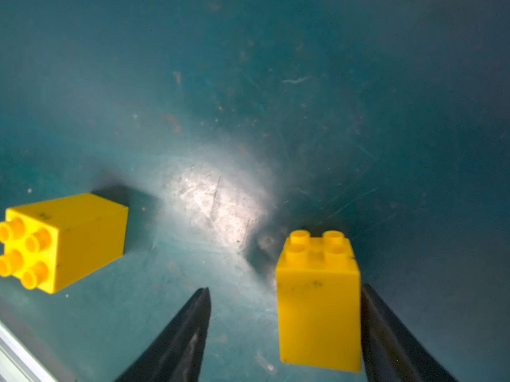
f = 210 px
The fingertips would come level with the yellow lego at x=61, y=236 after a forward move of 1.4cm.
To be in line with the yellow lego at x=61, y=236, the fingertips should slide 9.5cm to the left.
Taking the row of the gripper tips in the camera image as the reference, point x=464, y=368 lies below it.
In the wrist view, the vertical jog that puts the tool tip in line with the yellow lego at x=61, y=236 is 2.1cm up.
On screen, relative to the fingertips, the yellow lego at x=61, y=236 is higher.
